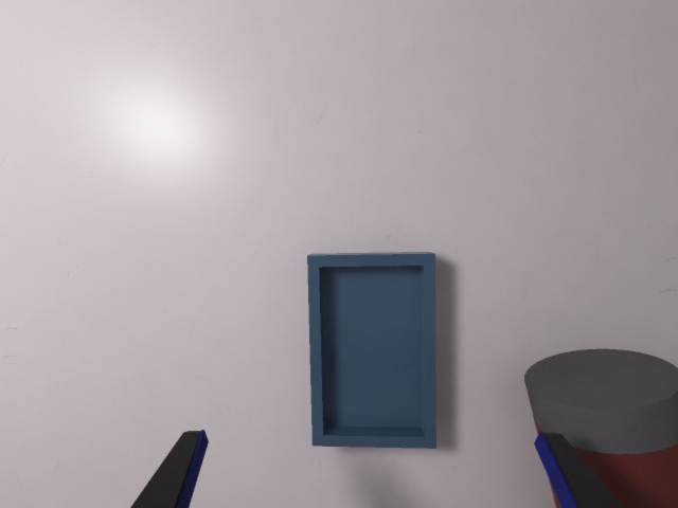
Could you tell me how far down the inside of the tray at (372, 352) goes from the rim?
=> 0.008 metres
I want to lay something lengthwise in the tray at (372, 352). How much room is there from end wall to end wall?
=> 0.073 metres
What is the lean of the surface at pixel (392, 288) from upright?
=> 90°
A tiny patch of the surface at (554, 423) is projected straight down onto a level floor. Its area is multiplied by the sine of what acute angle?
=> 24°
